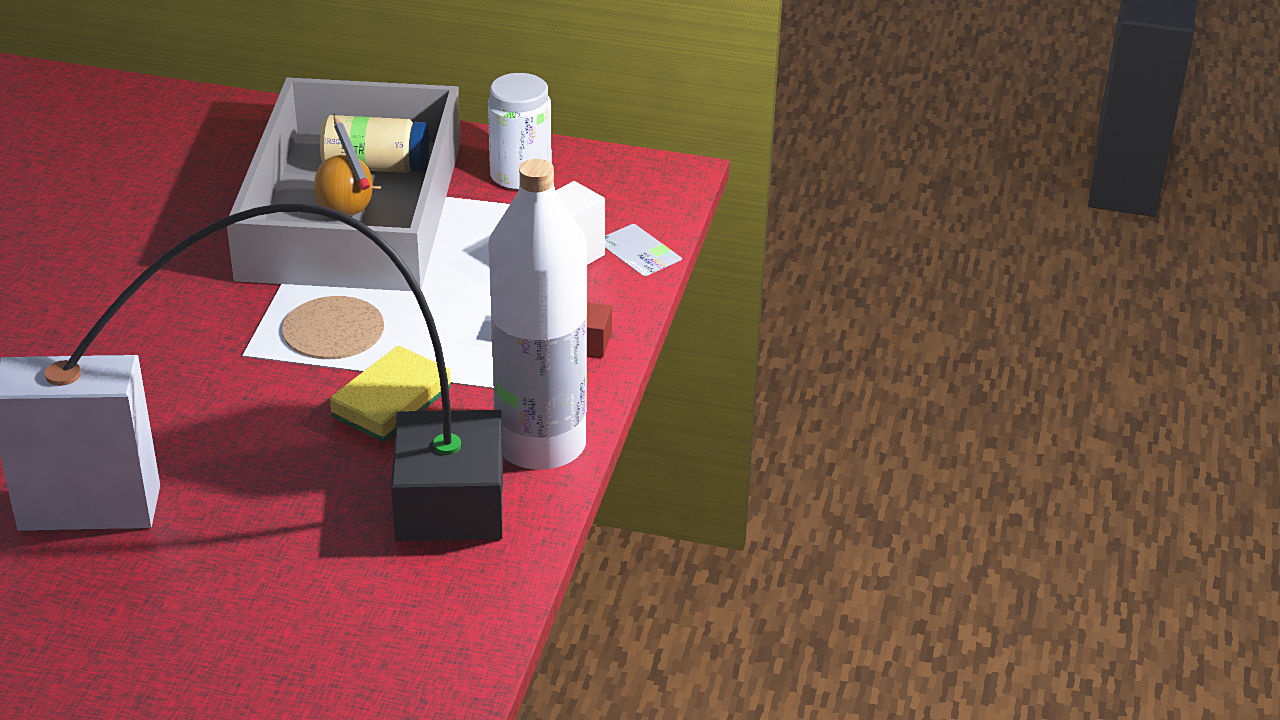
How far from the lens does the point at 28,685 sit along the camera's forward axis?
1704mm

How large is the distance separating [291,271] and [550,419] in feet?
1.335

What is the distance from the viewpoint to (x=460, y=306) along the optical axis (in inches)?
83.90

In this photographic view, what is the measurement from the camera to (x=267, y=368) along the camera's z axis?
2047 millimetres

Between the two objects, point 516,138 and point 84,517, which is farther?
point 516,138

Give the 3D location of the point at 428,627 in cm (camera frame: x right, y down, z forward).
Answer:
(-18.4, 23.2, 176.6)

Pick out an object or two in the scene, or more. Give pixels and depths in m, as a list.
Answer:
- pencil [351,154]: 2.212 m
- sponge [387,392]: 1.975 m

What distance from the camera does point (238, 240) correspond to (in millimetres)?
2126

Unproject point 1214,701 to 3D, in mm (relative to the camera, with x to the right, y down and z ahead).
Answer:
(802, 477, 2835)

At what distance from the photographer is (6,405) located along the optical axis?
176.1cm

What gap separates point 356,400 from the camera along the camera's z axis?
196.5 cm

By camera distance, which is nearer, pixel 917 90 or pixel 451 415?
pixel 451 415

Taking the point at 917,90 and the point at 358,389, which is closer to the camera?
the point at 358,389

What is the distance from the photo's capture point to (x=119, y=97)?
2.456 metres

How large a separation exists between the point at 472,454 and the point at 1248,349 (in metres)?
2.024

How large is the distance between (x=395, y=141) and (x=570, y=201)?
0.251 m

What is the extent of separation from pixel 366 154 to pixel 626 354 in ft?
1.406

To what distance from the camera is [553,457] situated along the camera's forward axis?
75.83 inches
